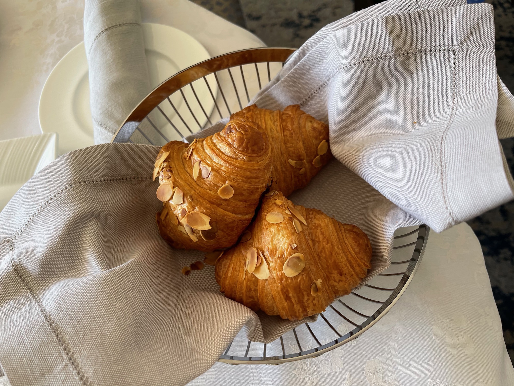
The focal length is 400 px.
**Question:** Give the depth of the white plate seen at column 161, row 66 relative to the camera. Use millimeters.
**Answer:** It's roughly 411 mm from the lens.

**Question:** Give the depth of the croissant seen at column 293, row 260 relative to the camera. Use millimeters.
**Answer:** It's roughly 249 mm from the lens.

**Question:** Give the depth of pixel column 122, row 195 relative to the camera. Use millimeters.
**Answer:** It's roughly 273 mm from the lens.

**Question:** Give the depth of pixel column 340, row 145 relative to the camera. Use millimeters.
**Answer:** It's roughly 283 mm from the lens.

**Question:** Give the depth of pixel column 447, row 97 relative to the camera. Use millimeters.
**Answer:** It's roughly 258 mm from the lens.

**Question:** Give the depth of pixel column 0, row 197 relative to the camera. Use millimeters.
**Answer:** It's roughly 344 mm from the lens.

